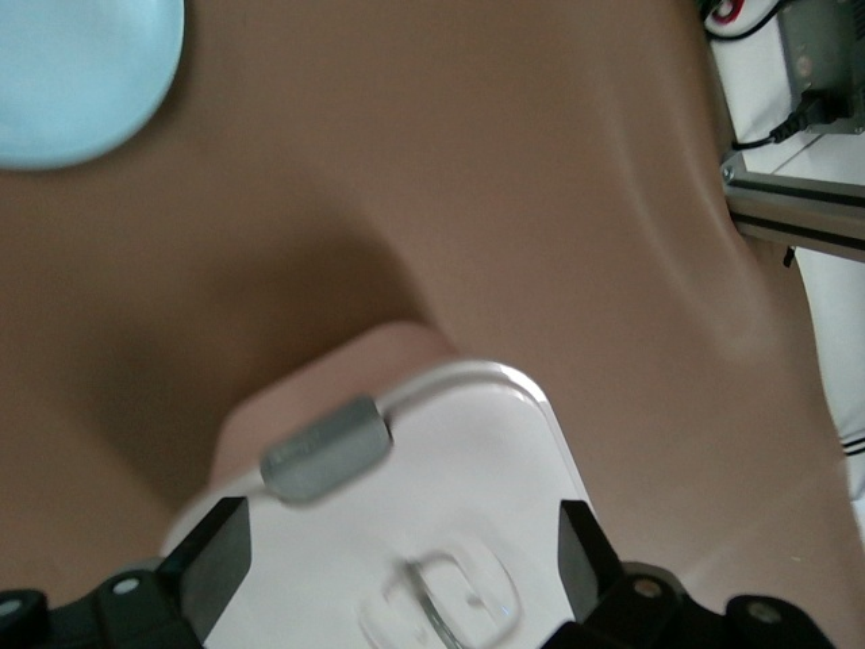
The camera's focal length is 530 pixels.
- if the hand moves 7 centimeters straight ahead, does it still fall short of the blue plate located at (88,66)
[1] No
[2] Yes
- [2] Yes
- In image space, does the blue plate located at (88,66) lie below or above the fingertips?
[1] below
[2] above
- [2] above
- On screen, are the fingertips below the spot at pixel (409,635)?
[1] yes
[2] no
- [2] no
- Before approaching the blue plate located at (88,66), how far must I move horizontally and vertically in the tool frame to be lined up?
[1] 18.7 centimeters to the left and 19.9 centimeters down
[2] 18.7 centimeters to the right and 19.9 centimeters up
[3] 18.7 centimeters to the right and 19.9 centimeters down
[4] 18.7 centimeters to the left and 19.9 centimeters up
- [4] 18.7 centimeters to the left and 19.9 centimeters up
